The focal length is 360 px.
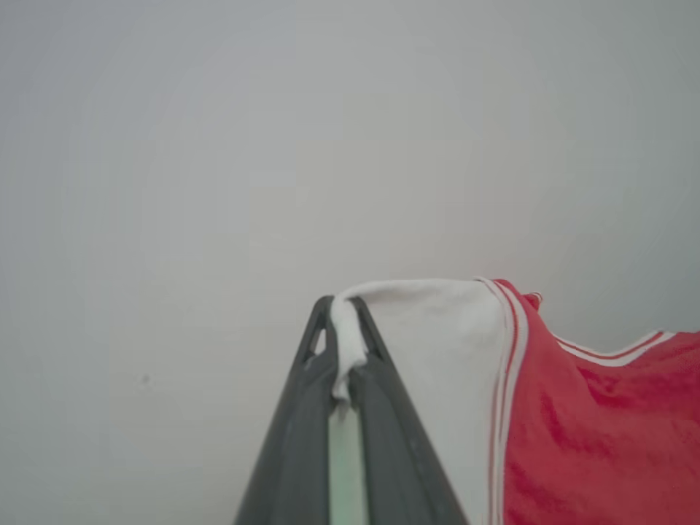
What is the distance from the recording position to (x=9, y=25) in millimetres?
256

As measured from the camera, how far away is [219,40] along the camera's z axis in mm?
310

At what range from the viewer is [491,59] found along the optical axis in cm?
38.6

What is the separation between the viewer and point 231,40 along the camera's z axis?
0.312 meters

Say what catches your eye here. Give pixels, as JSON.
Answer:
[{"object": "garment", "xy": [642, 422]}, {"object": "white sleeve", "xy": [437, 342]}, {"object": "pale wall", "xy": [168, 145]}]
